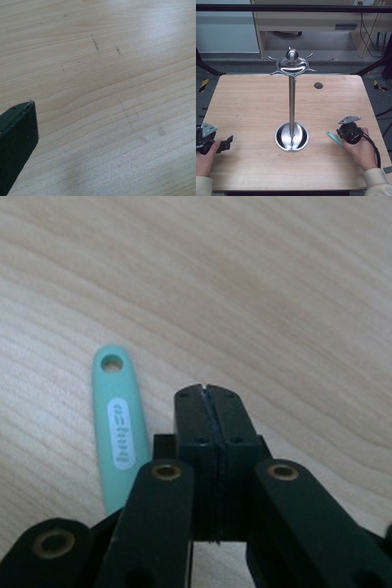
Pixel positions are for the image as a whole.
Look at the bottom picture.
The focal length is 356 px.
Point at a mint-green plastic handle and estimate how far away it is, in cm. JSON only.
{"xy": [116, 423], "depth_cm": 12.2}
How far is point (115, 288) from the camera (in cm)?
14.9
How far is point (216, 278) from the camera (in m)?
0.157
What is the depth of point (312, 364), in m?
0.148
